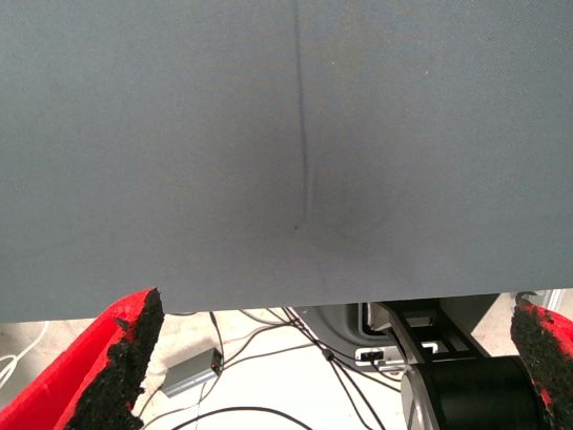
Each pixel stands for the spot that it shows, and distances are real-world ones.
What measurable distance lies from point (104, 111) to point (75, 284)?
0.13m

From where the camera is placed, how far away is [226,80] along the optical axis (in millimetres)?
238

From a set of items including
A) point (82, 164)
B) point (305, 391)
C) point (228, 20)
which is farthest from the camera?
point (305, 391)

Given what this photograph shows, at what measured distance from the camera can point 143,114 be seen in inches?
9.67

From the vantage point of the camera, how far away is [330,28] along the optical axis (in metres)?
0.23

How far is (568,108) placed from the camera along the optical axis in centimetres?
24.7

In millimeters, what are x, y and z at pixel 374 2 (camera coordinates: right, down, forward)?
(48, -116, 222)

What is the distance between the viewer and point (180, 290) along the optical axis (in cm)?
30.0

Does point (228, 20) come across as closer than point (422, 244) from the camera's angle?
Yes

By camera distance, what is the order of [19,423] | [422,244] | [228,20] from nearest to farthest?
[19,423] → [228,20] → [422,244]

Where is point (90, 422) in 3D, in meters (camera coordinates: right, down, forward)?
(-0.032, 0.034, 0.068)

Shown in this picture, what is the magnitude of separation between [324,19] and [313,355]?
1483mm

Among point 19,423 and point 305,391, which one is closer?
point 19,423

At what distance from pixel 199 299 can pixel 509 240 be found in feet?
0.75

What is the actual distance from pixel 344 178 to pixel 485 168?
93mm

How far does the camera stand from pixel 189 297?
302 millimetres

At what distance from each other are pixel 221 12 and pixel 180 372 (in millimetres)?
1521

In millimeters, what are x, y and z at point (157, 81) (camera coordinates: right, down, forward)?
(-74, -77, 238)

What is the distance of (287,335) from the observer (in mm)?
1519

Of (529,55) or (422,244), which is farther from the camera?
(422,244)

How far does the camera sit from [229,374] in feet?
5.21

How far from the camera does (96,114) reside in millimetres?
246

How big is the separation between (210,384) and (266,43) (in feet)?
5.24
